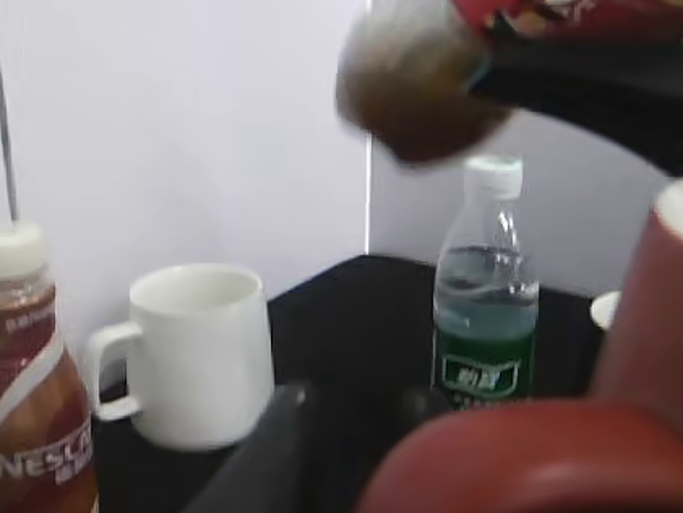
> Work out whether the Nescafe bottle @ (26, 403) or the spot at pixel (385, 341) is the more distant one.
the spot at pixel (385, 341)
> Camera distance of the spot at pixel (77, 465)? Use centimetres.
roughly 38.6 centimetres
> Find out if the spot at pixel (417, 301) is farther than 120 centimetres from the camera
no
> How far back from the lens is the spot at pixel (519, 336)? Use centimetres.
roughly 46.2 centimetres
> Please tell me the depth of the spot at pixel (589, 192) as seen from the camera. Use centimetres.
roughly 71.4 centimetres
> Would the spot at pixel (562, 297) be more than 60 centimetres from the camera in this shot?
yes
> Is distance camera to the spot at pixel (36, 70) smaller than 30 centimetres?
no
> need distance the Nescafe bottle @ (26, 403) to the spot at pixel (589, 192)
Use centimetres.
roughly 51.9 centimetres
